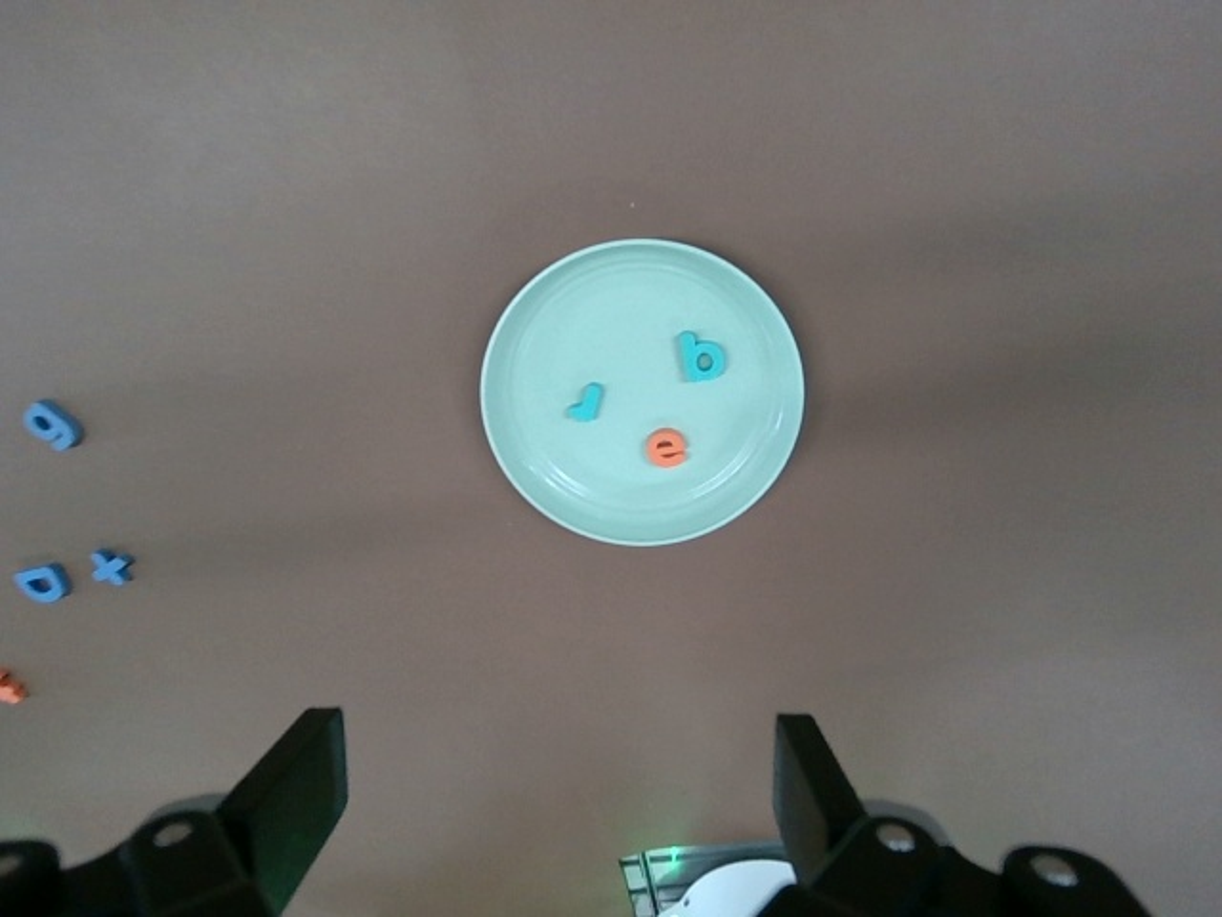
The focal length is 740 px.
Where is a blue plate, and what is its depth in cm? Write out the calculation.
Pixel: (642, 390)
Edge pixels: (482, 392), (802, 392)
Span in pixels = 802 − 482 = 320 px
Physical span ≈ 19.6 cm
Distance = focal length × physical span ÷ span in pixels = 740 × 19.6 ÷ 320 = 45.3 cm
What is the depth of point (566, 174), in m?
0.426
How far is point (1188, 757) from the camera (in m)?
0.575
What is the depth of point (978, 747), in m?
0.582
